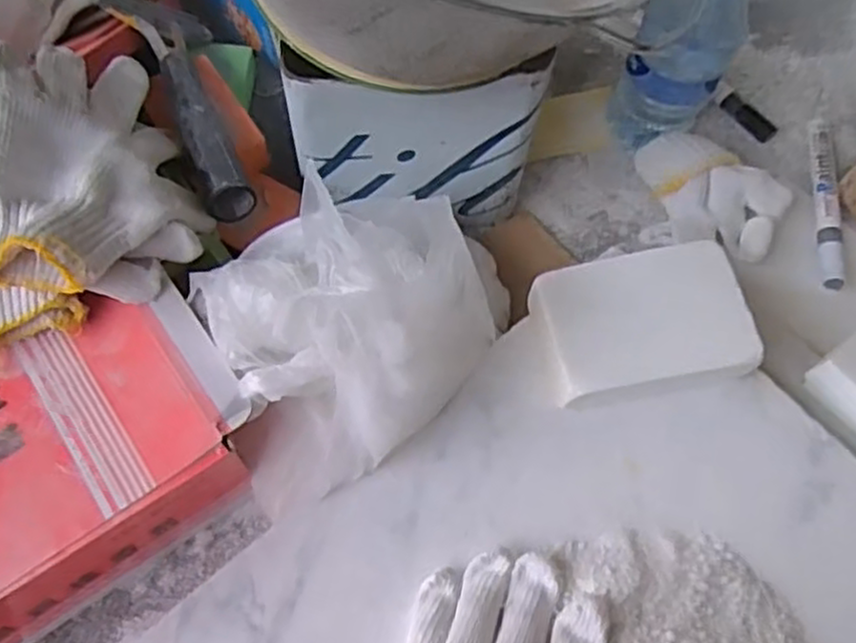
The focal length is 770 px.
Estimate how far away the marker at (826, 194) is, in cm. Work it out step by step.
Edges: (820, 118), (833, 290)
Actual size across the line of sight ≈ 11.8 cm
Size in pixels = √((833 − 820)² + (290 − 118)²) = 172 px
Depth = focal length × actual size ÷ size in pixels = 770 × 11.8 ÷ 172 = 52.8 cm
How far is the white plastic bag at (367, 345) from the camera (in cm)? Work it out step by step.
Edges: (251, 464), (493, 261)
Actual size across the line of sight ≈ 17.1 cm
Size in pixels = √((493 − 251)² + (464 − 261)²) = 316 px
Depth = focal length × actual size ÷ size in pixels = 770 × 17.1 ÷ 316 = 41.7 cm
